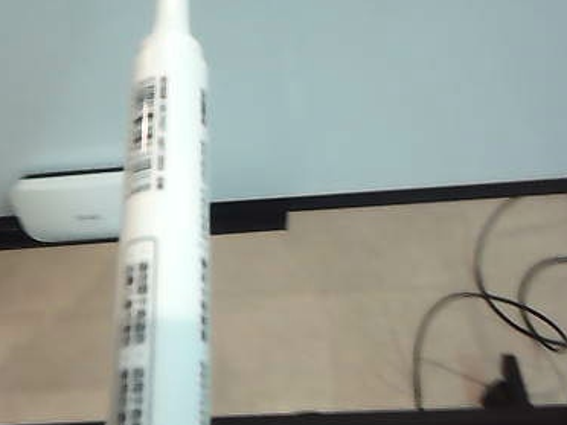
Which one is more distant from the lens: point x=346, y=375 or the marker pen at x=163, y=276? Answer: I think point x=346, y=375.
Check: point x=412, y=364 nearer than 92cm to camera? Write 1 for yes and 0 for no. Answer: 0
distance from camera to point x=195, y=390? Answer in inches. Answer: Somewhere near 3.8in.
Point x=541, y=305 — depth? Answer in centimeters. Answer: About 138.6cm.
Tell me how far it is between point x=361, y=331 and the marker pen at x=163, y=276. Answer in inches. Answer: Just about 51.4in.
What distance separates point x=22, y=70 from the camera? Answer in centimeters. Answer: It's roughly 52.8cm from the lens.
